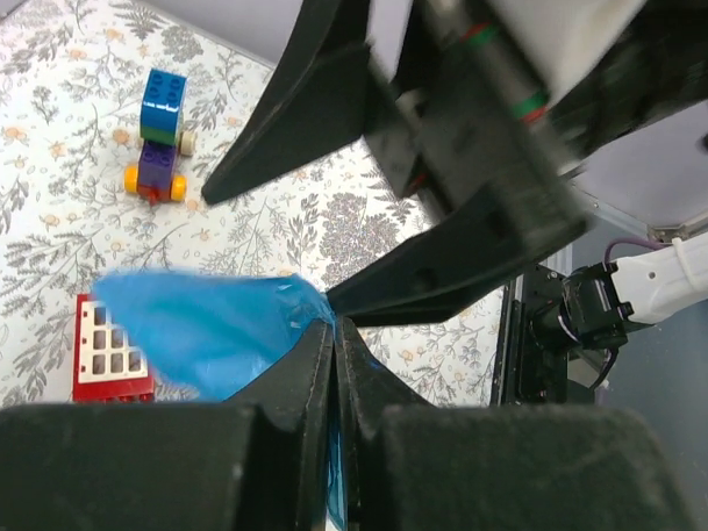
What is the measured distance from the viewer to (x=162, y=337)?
18.3 centimetres

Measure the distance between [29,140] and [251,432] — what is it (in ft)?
1.912

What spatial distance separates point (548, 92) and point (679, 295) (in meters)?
0.418

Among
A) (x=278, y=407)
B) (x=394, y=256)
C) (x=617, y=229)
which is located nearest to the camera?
(x=278, y=407)

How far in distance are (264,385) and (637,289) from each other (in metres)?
0.483

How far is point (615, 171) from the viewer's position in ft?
2.383

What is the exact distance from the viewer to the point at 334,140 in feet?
0.680

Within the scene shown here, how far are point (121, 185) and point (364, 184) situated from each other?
0.296 metres

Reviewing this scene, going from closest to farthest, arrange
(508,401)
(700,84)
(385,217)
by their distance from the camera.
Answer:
1. (700,84)
2. (508,401)
3. (385,217)

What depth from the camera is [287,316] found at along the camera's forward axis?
172mm

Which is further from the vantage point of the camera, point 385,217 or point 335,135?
point 385,217

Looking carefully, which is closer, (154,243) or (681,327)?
(154,243)

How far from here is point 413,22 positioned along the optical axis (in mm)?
157

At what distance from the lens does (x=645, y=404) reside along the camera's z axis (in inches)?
24.39

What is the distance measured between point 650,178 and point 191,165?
2.236 feet

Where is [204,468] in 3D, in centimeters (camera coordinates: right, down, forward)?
(-1.0, 1.4, 3.0)

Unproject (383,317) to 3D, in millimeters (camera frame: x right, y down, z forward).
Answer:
(12, 22, 190)

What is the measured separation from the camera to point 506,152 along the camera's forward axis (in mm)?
121

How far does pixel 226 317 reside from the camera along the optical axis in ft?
0.584

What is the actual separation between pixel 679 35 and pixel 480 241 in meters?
0.108

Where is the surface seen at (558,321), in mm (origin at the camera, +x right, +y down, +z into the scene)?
(246, 67, 553)

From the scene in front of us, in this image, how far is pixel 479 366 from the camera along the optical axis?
1.814 feet

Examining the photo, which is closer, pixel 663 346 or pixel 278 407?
pixel 278 407
